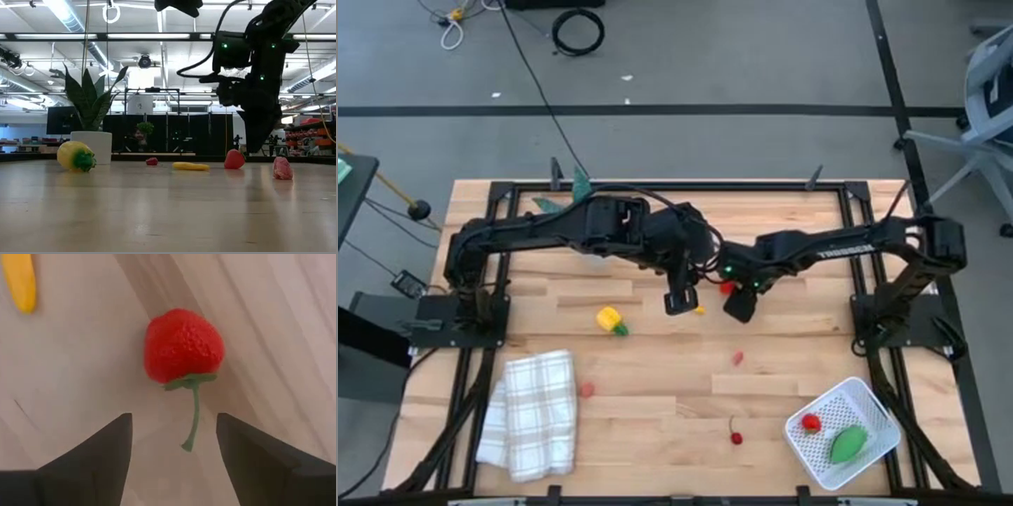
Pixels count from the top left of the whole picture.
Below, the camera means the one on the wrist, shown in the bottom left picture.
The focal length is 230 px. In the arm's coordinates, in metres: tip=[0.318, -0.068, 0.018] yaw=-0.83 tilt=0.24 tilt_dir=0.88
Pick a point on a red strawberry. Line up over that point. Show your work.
Red strawberry: at (184, 346)
Spot straight below the gripper: (175, 404)
Gap right in the picture ≈ 0.002 m
Gap up in the picture ≈ 0.035 m
Picture right, in the arm's axes = (cos(yaw), sin(yaw)) = (cos(-0.83), sin(-0.83)) = (0.675, -0.738)
Picture up, in the arm's axes = (-sin(yaw), cos(yaw)) = (0.738, 0.675)
Move = gap right × picture right + gap up × picture up = 0.002 × (0.675, -0.738) + 0.035 × (0.738, 0.675) = (0.027, 0.022) m
Goal = tip + move = (0.318, -0.068) + (0.027, 0.022) = (0.345, -0.046) m
Distance to move = √(0.027² + 0.022²) = 0.035 m
Lined up before moving (within 0.02 m)? 0.035 ≥ 0.02, so no
